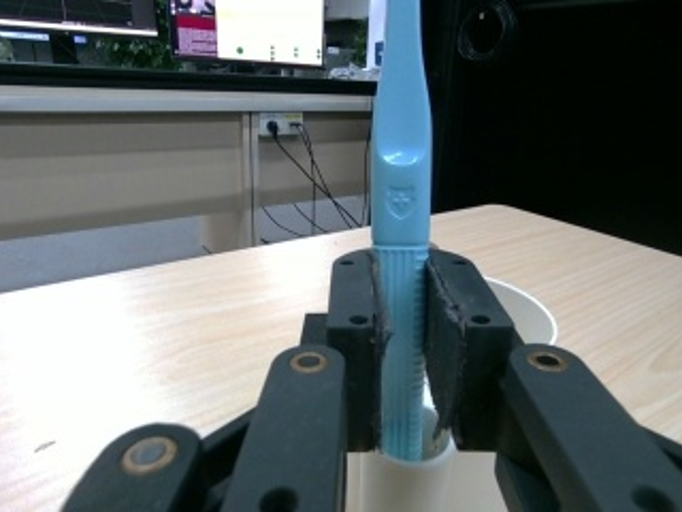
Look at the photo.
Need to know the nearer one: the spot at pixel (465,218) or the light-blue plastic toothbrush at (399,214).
light-blue plastic toothbrush at (399,214)
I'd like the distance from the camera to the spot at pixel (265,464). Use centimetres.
5.2
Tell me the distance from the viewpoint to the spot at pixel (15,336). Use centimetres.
32.1
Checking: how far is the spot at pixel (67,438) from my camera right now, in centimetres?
23.6
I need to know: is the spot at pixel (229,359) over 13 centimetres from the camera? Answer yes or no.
Yes
